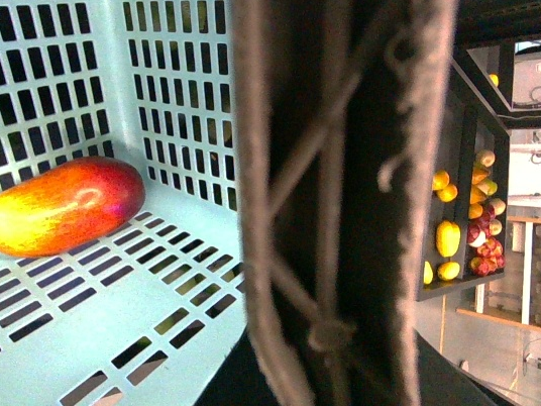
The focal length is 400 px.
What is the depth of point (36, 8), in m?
0.268
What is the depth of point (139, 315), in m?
0.250
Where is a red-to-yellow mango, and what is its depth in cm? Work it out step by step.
Pixel: (61, 206)
Edges: (47, 172), (77, 247)
Size in pixels = sqrt((77 - 47)^2 + (247 - 172)^2) = 81 px
Real size: about 5.7 cm
Depth = focal length * real size / size in pixels = 400 * 5.7 / 81 = 28.1 cm
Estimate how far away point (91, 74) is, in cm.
31.1
